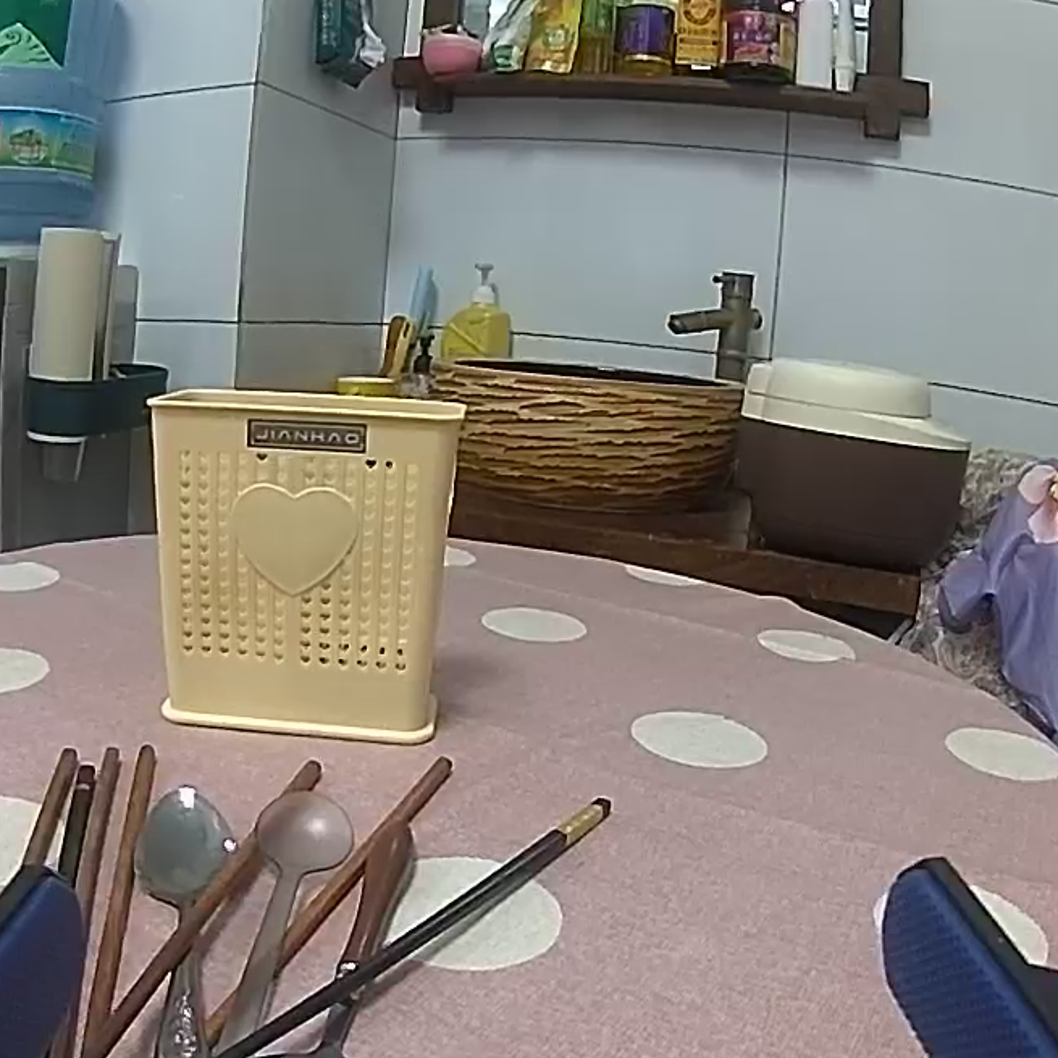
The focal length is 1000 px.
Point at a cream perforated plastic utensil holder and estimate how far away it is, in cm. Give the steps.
Position in the image: (298, 508)
Opposite edges: (161, 556), (441, 573)
Size in the image = √((441 - 161)² + (573 - 556)²) = 281 px
Real size ≈ 13.0 cm
Distance from the camera = focal length · real size / size in the image = 1000 · 13.0 / 281 = 46.3 cm
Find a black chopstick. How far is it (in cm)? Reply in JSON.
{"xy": [575, 827], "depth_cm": 38.6}
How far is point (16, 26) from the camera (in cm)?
91.4
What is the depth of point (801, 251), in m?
1.28
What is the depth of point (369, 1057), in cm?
25.7
